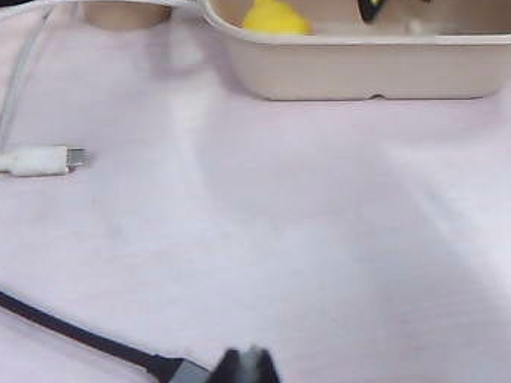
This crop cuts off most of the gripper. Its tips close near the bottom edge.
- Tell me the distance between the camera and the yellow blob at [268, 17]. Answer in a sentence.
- Measured from the camera, the yellow blob at [268, 17] is 35 cm away.
